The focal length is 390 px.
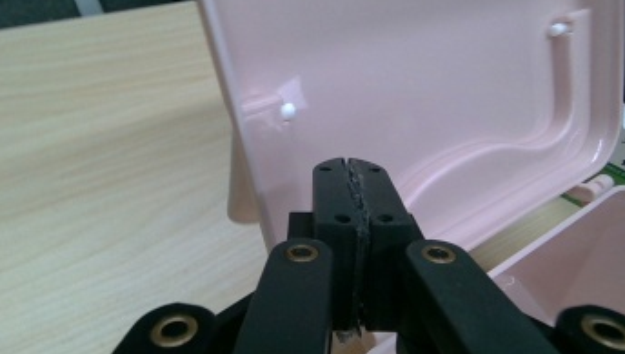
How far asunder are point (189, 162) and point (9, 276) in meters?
0.138

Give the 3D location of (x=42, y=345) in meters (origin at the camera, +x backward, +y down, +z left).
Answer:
(-0.230, 0.099, 0.159)

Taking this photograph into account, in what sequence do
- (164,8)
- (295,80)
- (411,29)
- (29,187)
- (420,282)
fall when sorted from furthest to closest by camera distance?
(164,8)
(29,187)
(411,29)
(295,80)
(420,282)

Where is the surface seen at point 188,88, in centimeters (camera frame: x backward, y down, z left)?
(-35.7, -8.1, 11.4)

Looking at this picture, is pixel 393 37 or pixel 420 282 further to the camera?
pixel 393 37

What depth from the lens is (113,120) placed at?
0.322 meters

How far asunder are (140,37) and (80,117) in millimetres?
110

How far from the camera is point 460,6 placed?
185 mm

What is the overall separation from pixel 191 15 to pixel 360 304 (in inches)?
16.02

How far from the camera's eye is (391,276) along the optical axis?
8.2 cm

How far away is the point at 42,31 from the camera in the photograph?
35.9 centimetres

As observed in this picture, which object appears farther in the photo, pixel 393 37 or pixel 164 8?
pixel 164 8

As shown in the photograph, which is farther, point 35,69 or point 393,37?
point 35,69

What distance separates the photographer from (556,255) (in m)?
0.266

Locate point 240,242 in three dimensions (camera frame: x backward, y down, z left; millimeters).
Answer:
(-288, 48, 52)

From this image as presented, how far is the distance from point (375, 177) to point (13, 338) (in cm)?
24.7

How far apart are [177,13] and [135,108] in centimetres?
13.7

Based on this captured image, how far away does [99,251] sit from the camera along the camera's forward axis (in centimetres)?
26.4

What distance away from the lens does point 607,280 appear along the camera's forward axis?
0.250 metres

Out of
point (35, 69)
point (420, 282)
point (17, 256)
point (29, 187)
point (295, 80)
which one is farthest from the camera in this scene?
point (35, 69)

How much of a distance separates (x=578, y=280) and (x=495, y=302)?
0.262 metres

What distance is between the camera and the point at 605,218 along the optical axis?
0.755 ft

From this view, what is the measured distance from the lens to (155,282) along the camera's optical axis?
0.856 feet
